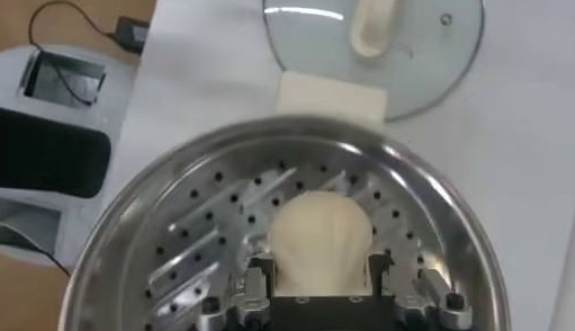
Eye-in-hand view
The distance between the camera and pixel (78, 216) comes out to 958 millimeters.
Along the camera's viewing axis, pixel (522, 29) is 479 millimeters out.
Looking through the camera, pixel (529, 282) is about 460 millimeters away.
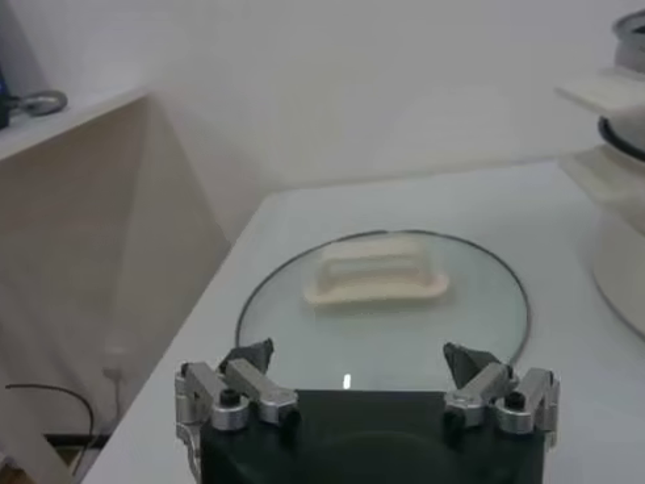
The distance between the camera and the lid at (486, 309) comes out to 392 millimeters.
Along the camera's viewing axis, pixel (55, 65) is 729 millimeters out.
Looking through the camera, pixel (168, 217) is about 838 millimeters away.
